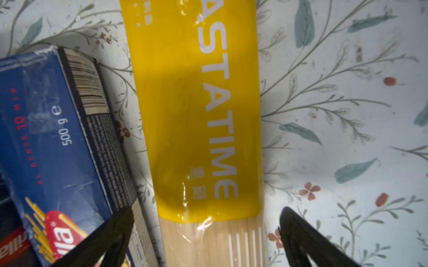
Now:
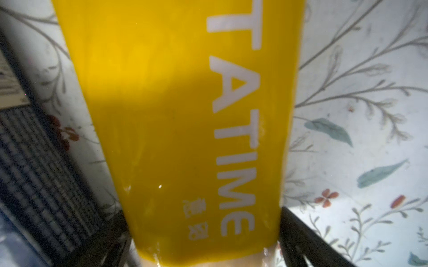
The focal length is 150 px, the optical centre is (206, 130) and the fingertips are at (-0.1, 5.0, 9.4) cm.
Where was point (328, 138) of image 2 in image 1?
[300, 137]
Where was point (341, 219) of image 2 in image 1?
[329, 214]
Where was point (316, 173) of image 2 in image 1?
[296, 167]
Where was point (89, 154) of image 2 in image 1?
[134, 146]
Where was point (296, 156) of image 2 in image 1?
[277, 152]
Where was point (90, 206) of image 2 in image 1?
[131, 181]
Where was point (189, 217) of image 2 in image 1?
[193, 180]
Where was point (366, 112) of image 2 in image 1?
[326, 118]
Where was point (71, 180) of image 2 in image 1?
[123, 160]
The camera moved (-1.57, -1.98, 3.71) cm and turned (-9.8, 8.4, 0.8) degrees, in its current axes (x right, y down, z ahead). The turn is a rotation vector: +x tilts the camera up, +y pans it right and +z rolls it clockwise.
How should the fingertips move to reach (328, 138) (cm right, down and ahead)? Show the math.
In image 1: (300, 137)
Lens distortion: small
With the camera's turn undone = (300, 137) rotated by (9.8, -8.4, -0.8) degrees = (272, 111)
Disparity in x = 272 − 328 = -56 px
Pixels from centre = 272 − 206 = 66 px
Depth = (focal length × move right − pixels from centre × move ahead) ÷ disparity = (150 × (-1.57) − 66 × 3.71) ÷ (-56) = (-235.5 − 244.86) ÷ (-56) = -480.36 ÷ (-56) = 8.6 cm
Right of the camera = (x − centre x) × depth ÷ focal length = (328 − 206) × 8.6 ÷ 150 = 7.0 cm
Down from the camera = (y − centre y) × depth ÷ focal length = (138 − 130) × 8.6 ÷ 150 = 0.5 cm
From the fingertips = (right, down, depth) − fingertips = (7.0, 0.5, 8.6) − (-0.1, 5.0, 9.4) = (7.1, -4.5, -0.8) cm
Would the fingertips close on that exact spot? no
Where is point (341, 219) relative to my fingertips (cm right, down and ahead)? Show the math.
In image 1: (329, 214)
Lens distortion: small
With the camera's turn undone = (329, 214) rotated by (9.8, -8.4, -0.8) degrees = (290, 176)
Disparity in x = 290 − 341 = -51 px
Pixels from centre = 290 − 206 = 84 px
Depth = (focal length × move right − pixels from centre × move ahead) ÷ disparity = (150 × (-1.57) − 84 × 3.71) ÷ (-51) = (-235.5 − 311.64) ÷ (-51) = -547.14 ÷ (-51) = 10.7 cm
Right of the camera ≈ 9.7 cm
Down from the camera ≈ 6.0 cm
From the fingertips = (right, down, depth) − fingertips = (9.7, 6.0, 10.7) − (-0.1, 5.0, 9.4) = (9.8, 1.0, 1.3) cm
Would the fingertips close on that exact spot? no
